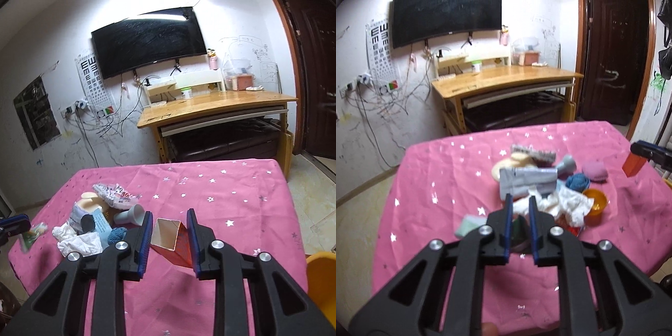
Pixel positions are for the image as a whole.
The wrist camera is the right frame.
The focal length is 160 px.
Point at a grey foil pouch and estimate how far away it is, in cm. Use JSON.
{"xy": [525, 178], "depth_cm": 20.6}
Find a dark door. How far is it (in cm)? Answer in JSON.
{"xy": [613, 59], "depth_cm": 141.8}
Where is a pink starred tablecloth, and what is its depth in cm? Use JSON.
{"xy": [435, 181], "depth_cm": 26.5}
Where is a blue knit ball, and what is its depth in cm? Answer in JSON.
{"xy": [577, 181], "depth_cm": 23.0}
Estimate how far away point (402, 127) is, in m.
1.12
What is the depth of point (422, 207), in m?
0.22
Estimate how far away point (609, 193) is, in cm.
24.1
